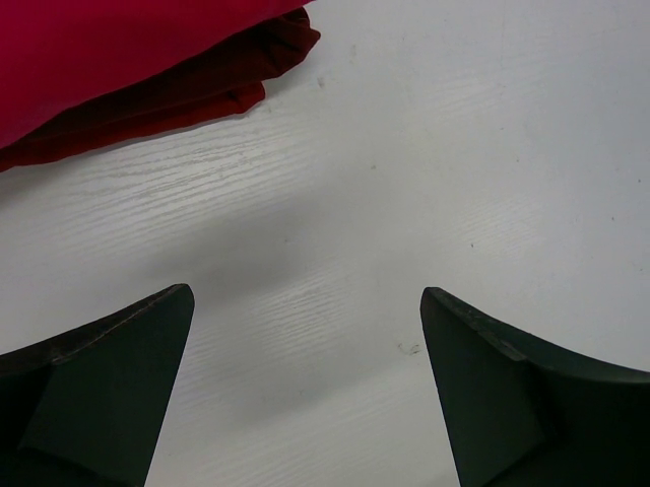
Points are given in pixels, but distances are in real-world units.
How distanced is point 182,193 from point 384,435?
0.213 m

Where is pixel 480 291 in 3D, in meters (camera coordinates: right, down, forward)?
(0.116, 0.030, 0.288)

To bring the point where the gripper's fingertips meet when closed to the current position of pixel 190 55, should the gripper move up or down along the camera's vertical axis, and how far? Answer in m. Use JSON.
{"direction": "up", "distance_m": 0.100}

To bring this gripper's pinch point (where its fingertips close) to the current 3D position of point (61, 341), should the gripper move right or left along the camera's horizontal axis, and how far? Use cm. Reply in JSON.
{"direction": "left", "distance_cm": 5.5}

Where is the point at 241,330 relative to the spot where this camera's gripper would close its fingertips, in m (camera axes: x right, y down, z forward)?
(-0.044, 0.033, 0.098)

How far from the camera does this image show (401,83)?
0.260m

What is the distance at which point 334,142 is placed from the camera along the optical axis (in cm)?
25.2

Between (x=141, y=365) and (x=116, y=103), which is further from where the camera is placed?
(x=116, y=103)

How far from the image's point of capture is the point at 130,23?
142 mm

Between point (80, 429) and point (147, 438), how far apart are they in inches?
1.43

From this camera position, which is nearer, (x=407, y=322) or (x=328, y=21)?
(x=328, y=21)

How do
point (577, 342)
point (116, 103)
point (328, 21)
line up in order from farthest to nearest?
point (577, 342) → point (328, 21) → point (116, 103)

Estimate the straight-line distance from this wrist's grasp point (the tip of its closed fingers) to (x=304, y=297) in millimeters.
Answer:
108

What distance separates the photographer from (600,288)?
1.034 feet

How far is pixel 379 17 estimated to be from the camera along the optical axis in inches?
9.93

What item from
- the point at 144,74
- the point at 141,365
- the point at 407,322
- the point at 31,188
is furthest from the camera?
the point at 407,322

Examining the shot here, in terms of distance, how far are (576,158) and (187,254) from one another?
29.0cm

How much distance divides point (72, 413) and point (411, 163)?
0.775 ft

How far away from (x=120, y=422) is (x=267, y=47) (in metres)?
0.178

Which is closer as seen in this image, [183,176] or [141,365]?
[141,365]

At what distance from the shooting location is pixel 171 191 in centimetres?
23.1

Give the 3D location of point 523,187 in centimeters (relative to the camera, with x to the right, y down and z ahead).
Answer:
(14.9, -4.6, 29.0)

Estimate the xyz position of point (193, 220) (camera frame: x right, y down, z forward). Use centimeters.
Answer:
(-7.6, -1.7, 23.5)

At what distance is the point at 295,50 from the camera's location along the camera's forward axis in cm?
20.1

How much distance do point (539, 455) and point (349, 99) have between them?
225 mm

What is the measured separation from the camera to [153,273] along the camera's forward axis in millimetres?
232

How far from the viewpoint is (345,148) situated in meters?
0.254
